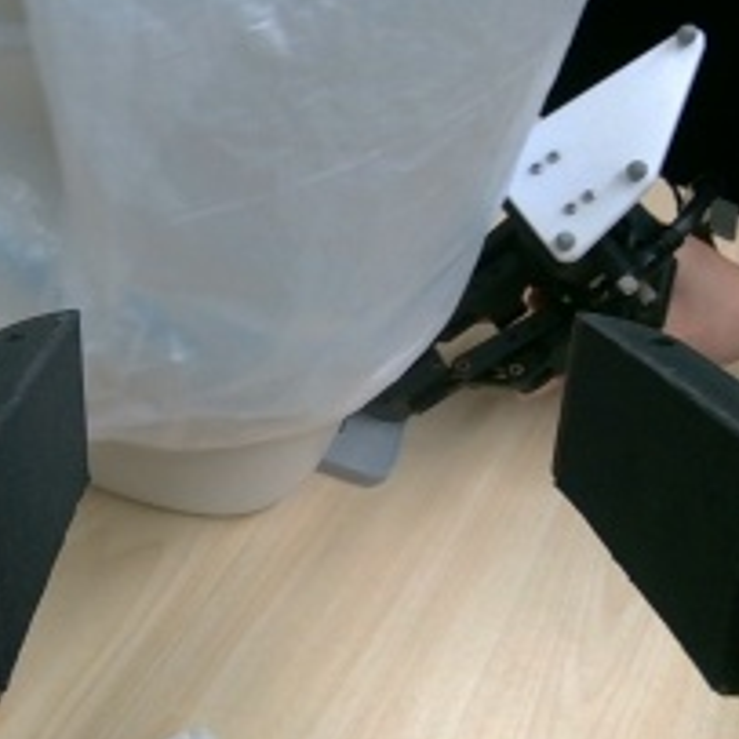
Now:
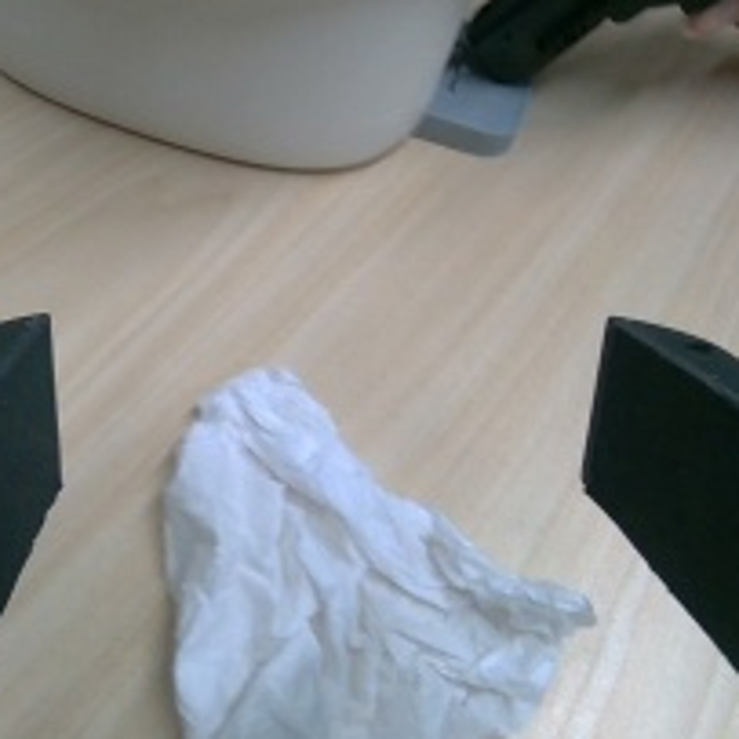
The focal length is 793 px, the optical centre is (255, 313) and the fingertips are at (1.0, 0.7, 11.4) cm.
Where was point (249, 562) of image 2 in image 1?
out of view
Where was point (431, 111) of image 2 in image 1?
[325, 457]
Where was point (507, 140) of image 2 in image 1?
[384, 476]
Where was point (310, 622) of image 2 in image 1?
out of view
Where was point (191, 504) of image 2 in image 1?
out of view
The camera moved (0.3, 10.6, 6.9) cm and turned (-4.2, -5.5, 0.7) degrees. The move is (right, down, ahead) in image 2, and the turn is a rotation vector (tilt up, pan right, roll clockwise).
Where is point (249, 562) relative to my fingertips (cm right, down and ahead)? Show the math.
Match in image 1: out of view, so can't triangulate
Depth by eye ~ 17.4 cm
Right of the camera = (x - centre x) * depth / focal length = (249 - 255) * 17.4 / 793 = -0.1 cm
Down from the camera = (y - centre y) * depth / focal length = (562 - 313) * 17.4 / 793 = 5.5 cm
Offset = (right, down, depth) - fingertips = (-0.1, 5.5, 17.4) - (1.0, 0.7, 11.4) = (-1.1, 4.8, 6.0) cm
Between the fingers? no
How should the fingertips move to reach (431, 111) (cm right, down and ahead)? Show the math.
Match in image 1: (325, 457)
Lens distortion: small
With the camera's turn undone = (325, 457) rotated by (4.2, 5.5, -0.7) degrees = (403, 398)
Shift in y = 398 - 111 = 287 px
Pixels from centre = 398 - 313 = 85 px
Depth = (focal length * move down - pixels from centre * move ahead) / shift = (793 * 10.6 - 85 * 6.9) / 287 = (8405.8 - 586.5) / 287 = 7819.3 / 287 = 27.2 cm
Right of the camera = (x - centre x) * depth / focal length = (431 - 255) * 27.2 / 793 = 6.0 cm
Down from the camera = (y - centre y) * depth / focal length = (111 - 313) * 27.2 / 793 = -6.9 cm
Offset = (right, down, depth) - fingertips = (6.0, -6.9, 27.2) - (1.0, 0.7, 11.4) = (5.0, -7.6, 15.8) cm
Between the fingers? no
